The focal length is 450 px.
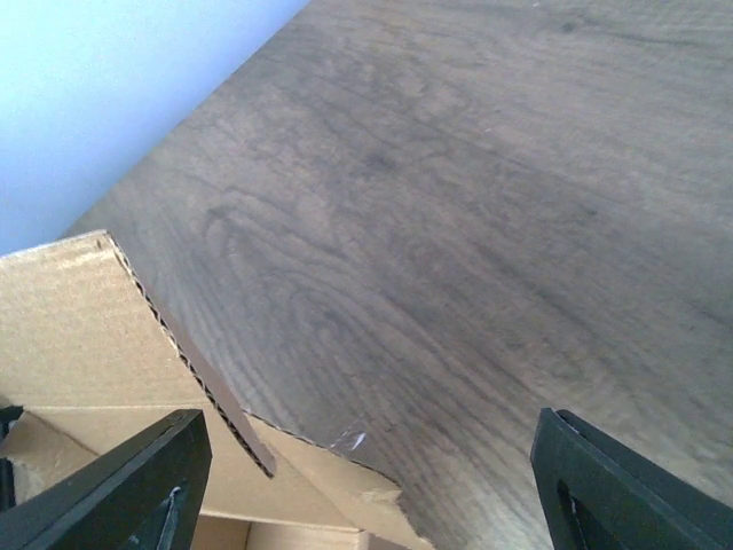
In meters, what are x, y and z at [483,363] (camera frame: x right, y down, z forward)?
(0.071, 0.052, 0.264)

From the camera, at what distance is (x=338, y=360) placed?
0.307 m

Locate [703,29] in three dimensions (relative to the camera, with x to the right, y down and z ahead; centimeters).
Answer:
(24.1, -17.4, 31.4)

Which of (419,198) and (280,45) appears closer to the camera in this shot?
(419,198)

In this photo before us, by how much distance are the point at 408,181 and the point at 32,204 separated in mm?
541

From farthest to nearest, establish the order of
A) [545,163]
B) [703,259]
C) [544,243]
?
[545,163]
[544,243]
[703,259]

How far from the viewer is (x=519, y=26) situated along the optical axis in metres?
0.400

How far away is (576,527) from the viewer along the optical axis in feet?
0.270

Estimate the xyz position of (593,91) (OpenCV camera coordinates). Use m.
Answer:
(0.170, -0.136, 0.328)

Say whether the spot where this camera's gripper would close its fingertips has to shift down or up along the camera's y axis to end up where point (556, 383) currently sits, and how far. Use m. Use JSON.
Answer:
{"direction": "down", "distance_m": 0.024}

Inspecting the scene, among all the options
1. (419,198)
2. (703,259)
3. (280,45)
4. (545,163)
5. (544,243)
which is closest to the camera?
(703,259)

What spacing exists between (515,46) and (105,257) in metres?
0.401

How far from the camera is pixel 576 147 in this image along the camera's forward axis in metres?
0.311

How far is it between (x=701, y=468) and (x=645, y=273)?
10.2 centimetres

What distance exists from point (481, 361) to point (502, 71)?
0.257 m

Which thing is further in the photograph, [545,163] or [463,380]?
[545,163]

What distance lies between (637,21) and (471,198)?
0.195m

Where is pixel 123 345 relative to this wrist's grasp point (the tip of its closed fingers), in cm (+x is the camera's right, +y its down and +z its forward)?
(-6.5, -1.6, 2.1)

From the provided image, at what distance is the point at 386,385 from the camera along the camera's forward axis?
11.15 inches

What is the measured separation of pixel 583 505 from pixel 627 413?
170 millimetres

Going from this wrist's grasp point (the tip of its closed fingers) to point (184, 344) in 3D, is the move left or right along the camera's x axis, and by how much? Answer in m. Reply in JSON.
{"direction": "left", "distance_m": 0.048}

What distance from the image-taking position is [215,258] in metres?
0.419

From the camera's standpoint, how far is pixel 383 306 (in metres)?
0.314

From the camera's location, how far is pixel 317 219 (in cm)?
38.6

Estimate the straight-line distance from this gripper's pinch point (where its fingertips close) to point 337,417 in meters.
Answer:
0.201

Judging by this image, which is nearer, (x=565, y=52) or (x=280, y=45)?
(x=565, y=52)

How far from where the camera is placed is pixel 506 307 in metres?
0.275
